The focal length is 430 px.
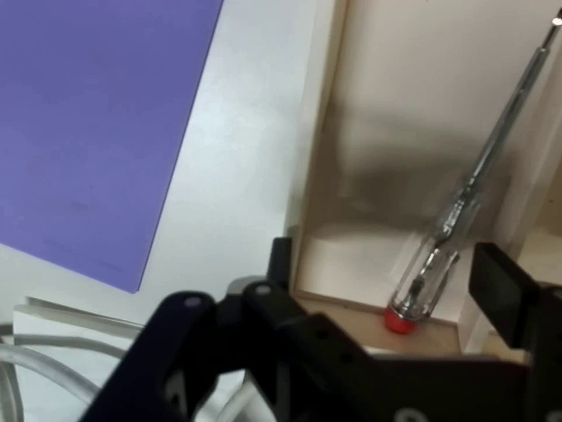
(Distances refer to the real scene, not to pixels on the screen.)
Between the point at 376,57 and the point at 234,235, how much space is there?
101mm

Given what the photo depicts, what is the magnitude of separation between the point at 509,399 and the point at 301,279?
13.1cm

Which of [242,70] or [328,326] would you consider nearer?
[328,326]

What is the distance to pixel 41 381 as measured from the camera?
252 millimetres

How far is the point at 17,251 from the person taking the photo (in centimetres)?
22.8

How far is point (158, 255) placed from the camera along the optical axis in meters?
0.216

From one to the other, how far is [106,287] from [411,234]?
6.17 inches

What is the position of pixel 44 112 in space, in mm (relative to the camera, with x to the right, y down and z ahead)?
(-104, -43, 195)

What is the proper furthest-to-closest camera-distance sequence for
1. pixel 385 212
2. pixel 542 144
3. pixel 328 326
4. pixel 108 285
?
pixel 108 285, pixel 385 212, pixel 542 144, pixel 328 326

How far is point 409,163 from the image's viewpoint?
17.8cm

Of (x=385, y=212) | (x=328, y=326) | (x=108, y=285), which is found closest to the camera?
(x=328, y=326)

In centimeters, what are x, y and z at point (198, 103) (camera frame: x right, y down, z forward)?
(-3.4, -4.5, 18.3)

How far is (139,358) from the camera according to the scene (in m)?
0.094

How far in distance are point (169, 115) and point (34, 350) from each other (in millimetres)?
143

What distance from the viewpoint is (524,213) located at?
166mm

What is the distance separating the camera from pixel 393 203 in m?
0.186

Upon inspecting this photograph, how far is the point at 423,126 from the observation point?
0.172 m

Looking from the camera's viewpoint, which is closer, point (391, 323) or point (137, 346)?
point (137, 346)

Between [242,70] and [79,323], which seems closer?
[242,70]

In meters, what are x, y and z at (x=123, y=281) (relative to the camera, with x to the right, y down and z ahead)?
(-0.081, 0.036, 0.225)

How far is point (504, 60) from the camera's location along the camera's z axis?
0.520 ft

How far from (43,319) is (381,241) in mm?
180
